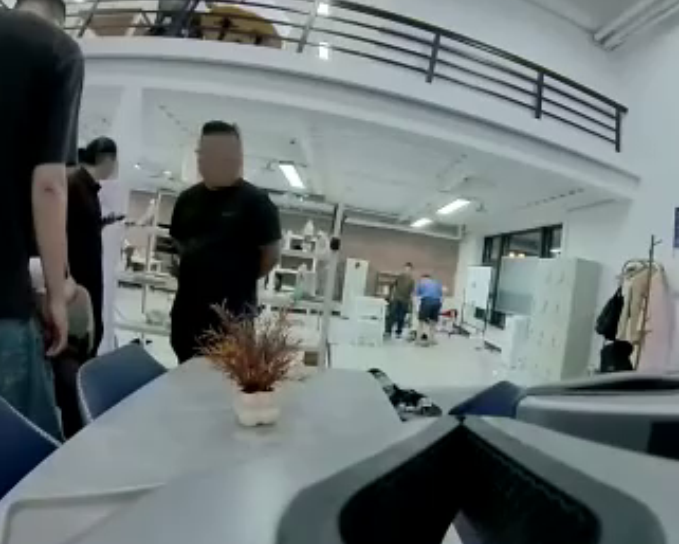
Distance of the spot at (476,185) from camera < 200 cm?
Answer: No.
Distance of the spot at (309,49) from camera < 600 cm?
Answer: Yes.
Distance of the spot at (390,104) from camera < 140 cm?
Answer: No.
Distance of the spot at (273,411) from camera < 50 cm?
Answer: No.
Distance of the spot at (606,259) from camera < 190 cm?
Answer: No.
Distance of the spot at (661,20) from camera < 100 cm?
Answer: No.
